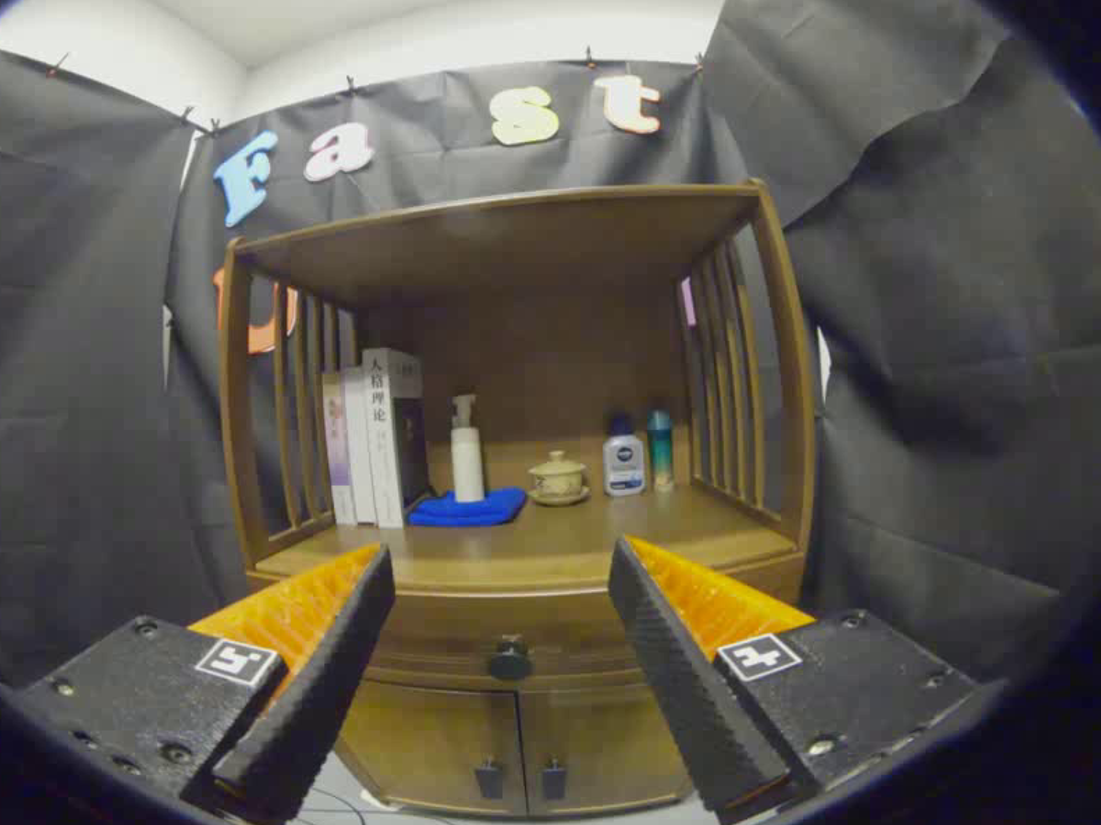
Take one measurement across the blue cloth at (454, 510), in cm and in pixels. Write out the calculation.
True span ≈ 15.6 cm
Opposite edges: (410, 515), (524, 504)
Span in pixels = √((524 - 410)² + (515 - 504)²) = 115 px
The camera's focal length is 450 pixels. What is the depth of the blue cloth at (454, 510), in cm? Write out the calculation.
Distance from the camera = focal length · true span / span in pixels = 450 · 15.6 / 115 = 61.0 cm
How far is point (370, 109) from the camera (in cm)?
116.0
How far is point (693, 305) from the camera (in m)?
0.59
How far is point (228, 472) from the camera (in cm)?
38.0
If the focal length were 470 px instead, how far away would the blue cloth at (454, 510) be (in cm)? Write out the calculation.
Distance from the camera = focal length · true span / span in pixels = 470 · 15.6 / 115 = 63.8 cm
